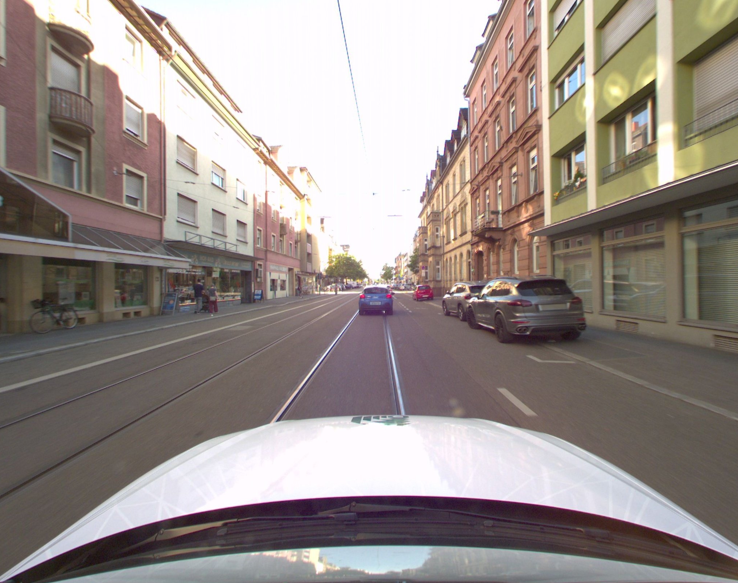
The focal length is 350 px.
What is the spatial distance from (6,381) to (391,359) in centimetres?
670

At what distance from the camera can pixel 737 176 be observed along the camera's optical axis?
6250 mm

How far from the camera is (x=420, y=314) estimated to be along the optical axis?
17683mm

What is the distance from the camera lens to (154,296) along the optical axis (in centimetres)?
1748

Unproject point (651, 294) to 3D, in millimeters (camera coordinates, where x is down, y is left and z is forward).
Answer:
(73, -7674, 9399)

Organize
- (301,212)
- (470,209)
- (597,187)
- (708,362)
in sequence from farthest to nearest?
(301,212)
(470,209)
(597,187)
(708,362)

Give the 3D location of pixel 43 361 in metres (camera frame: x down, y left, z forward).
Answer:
(1.49, 7.03, 7.77)

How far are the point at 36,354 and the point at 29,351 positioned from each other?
1.01 ft

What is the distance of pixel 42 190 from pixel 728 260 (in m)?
19.1

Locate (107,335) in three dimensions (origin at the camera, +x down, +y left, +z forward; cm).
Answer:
(134, 811, 1110)

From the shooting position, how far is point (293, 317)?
16602 millimetres

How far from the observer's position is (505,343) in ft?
29.2

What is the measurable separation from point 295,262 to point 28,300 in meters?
34.9

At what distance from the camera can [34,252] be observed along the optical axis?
9.90 metres

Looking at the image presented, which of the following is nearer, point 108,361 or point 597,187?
point 108,361

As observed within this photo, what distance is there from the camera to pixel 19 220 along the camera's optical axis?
11038 mm

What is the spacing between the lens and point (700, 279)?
798 cm

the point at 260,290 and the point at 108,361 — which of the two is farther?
the point at 260,290

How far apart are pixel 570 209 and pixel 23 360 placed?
16048 millimetres

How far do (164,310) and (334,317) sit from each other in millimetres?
8656

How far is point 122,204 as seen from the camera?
15.2 meters

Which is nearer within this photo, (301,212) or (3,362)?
(3,362)

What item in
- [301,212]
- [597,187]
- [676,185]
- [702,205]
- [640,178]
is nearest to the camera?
[676,185]
